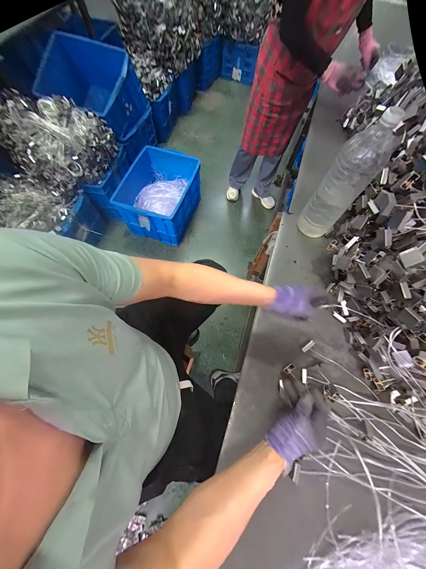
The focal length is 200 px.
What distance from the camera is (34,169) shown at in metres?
1.111

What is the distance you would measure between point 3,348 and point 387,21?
2008 mm

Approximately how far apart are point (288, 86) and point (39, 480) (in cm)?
137.8

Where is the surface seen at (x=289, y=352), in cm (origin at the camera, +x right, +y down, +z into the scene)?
(19.7, 17.4, 50.4)

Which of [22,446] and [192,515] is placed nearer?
[22,446]

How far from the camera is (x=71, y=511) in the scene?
0.148 metres

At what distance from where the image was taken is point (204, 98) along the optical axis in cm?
211.2

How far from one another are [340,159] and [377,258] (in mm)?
231

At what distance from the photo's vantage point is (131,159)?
1.410 metres

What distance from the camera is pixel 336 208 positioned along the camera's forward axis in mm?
513

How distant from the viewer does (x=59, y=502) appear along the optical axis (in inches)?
5.88

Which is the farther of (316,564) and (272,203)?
(272,203)

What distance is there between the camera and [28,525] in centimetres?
13.0

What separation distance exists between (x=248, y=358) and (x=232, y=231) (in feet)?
3.989

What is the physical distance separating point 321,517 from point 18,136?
1946mm

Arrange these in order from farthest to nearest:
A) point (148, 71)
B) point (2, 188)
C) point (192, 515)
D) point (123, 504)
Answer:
point (148, 71) > point (2, 188) > point (192, 515) > point (123, 504)

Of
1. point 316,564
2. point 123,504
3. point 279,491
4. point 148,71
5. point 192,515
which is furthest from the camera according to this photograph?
point 148,71

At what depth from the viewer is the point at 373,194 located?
0.452 metres

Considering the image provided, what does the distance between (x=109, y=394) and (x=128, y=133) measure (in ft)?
6.020

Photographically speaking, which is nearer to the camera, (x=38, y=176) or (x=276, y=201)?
(x=38, y=176)

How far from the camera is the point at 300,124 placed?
4.294 feet

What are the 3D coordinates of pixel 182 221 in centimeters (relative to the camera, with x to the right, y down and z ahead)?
(-19.8, -41.1, 128.6)

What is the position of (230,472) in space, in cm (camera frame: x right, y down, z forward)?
(3.0, 31.9, 33.4)
